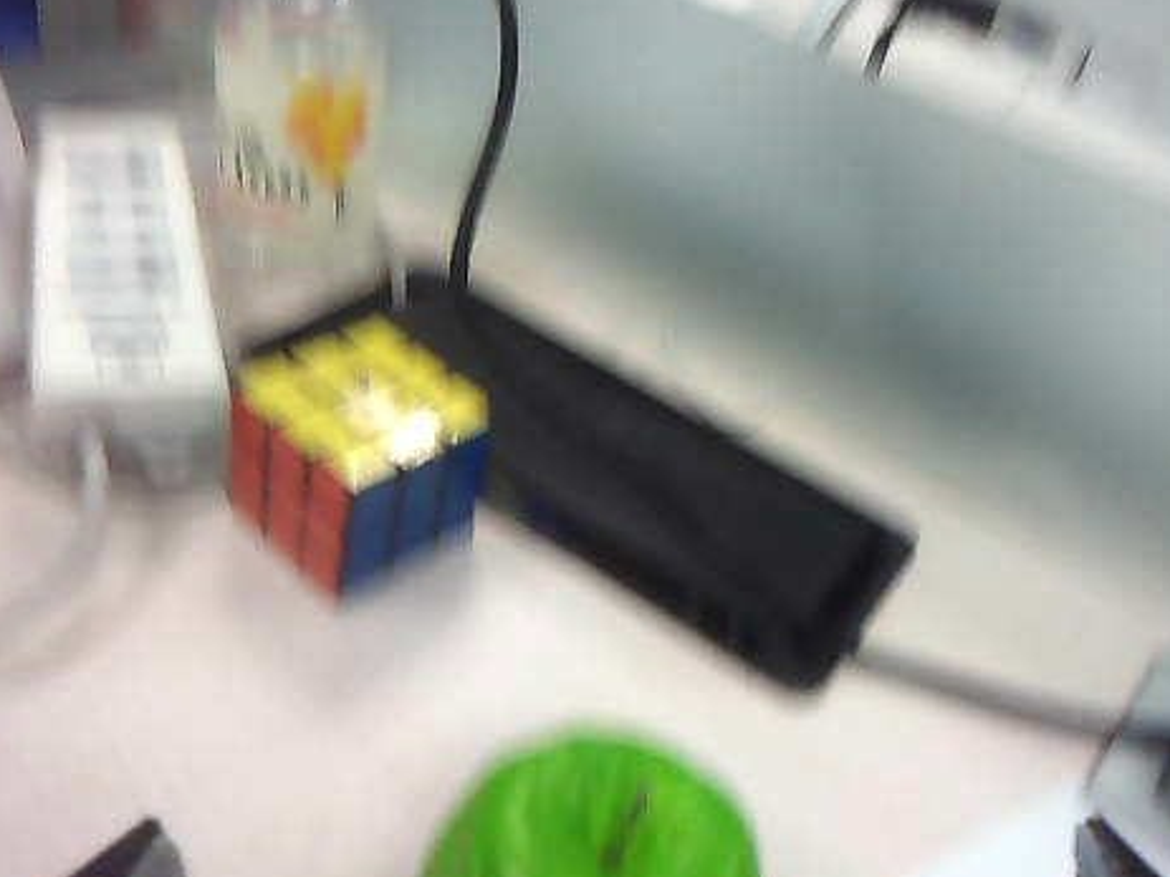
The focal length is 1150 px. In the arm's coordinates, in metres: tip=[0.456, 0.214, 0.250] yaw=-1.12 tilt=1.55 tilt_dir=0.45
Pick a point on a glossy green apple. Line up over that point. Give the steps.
Glossy green apple: at (590, 865)
Going straight down, the gripper lands: below the image
Offset right in the image ≈ 0.013 m
Offset up in the image ≈ 0.091 m
Image right, in the arm's axes = (cos(yaw), sin(yaw)) = (cos(-1.12), sin(-1.12)) = (0.436, -0.900)
Image up, in the arm's axes = (-sin(yaw), cos(yaw)) = (0.900, 0.436)
Move = offset right × image right + offset up × image up = 0.013 × (0.436, -0.900) + 0.091 × (0.900, 0.436) = (0.088, 0.028) m
New position = tip + move = (0.456, 0.214) + (0.088, 0.028) = (0.544, 0.242) m
Distance to move = √(0.088² + 0.028²) = 0.092 m
Already lined up (within 0.02 m)? 0.092 ≥ 0.02, so no
